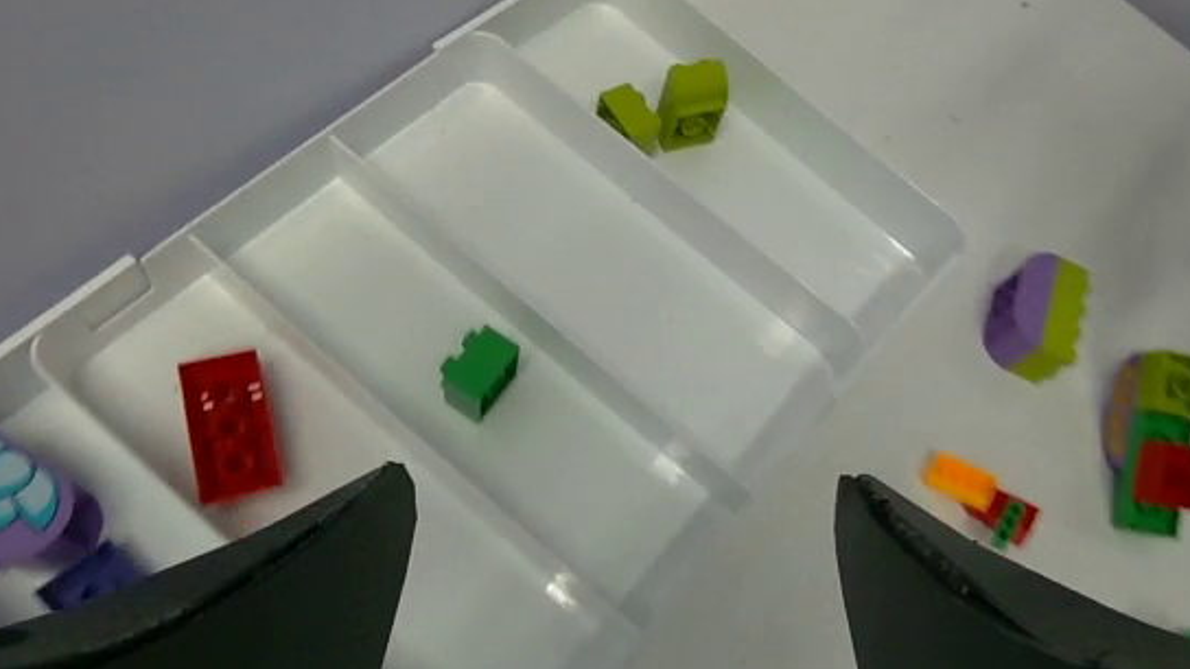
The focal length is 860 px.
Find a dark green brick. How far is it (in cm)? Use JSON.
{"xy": [480, 372], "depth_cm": 37.6}
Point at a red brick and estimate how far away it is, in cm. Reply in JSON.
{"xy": [230, 425], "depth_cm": 35.8}
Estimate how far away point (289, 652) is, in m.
0.10
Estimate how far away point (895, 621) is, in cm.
11.6
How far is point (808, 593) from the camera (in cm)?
40.5
